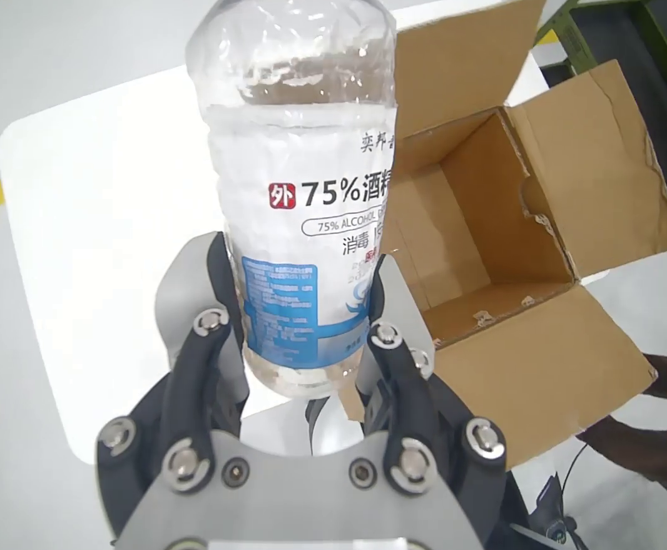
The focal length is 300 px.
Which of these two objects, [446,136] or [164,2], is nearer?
[446,136]

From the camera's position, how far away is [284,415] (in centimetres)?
105.2

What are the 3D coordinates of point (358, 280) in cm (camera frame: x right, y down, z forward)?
(0.9, 0.2, 10.7)

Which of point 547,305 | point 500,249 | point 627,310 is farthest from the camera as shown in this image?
point 627,310

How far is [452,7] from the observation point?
0.542 m

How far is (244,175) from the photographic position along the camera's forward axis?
82 mm

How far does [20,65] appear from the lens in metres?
0.939

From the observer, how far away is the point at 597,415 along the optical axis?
0.288 metres

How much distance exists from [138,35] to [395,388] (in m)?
1.561

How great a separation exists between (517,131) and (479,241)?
18.4cm

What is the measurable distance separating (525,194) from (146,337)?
57.4 cm

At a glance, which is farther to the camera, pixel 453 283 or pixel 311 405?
pixel 311 405

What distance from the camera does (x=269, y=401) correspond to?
0.463 meters

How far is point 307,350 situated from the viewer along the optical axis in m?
0.112

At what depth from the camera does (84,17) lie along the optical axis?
0.979 m

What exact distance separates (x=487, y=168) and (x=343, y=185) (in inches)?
16.61

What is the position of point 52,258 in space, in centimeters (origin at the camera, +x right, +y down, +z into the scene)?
(-44.7, -2.5, 41.8)
